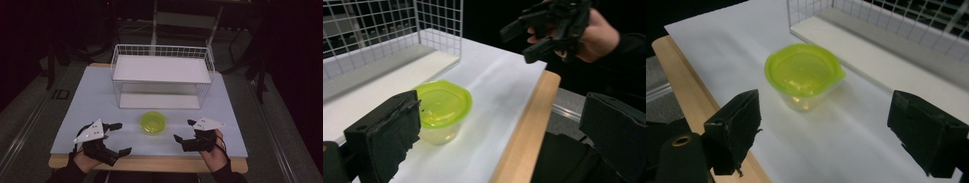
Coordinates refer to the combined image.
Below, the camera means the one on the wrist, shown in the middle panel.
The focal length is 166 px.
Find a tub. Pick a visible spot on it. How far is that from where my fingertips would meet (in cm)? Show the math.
Where the fingertips would meet: at (498, 102), depth ≈ 11.4 cm
Tub: at (442, 111), depth ≈ 24.8 cm
Ahead = object depth − fingertip depth = 24.8 − 11.4 = 13.4 cm
Right of the fingertips ≈ -7.3 cm
Down from the fingertips ≈ 2.1 cm
Total distance = √(ahead² + right² + down²) = √(13.4² + (-7.3)² + 2.1²) = 15.4 cm
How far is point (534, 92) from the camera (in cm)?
44.6
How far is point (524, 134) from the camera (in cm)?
32.8
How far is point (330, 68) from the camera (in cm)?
38.1
